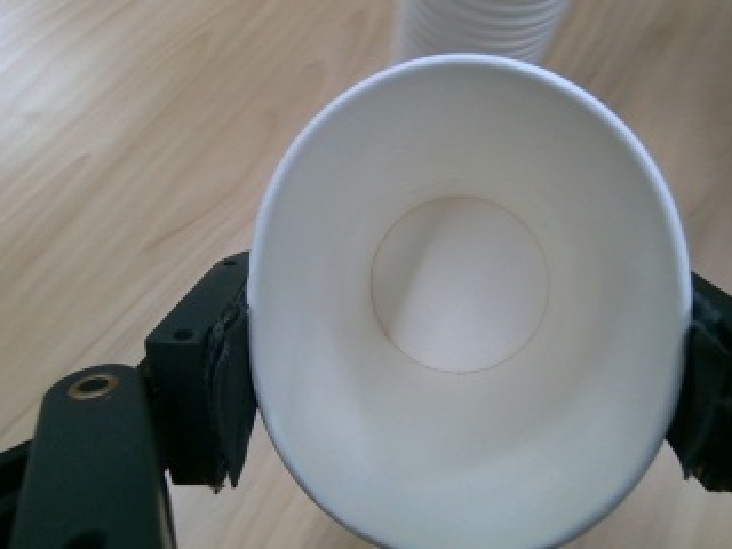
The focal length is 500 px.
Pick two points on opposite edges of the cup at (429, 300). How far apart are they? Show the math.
True size ≈ 7.1 cm
Opposite edges: (250, 300), (689, 300)
Size in pixels = 689 - 250 = 439 px
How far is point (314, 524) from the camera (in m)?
0.20
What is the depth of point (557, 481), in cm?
8.4
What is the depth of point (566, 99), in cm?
8.2
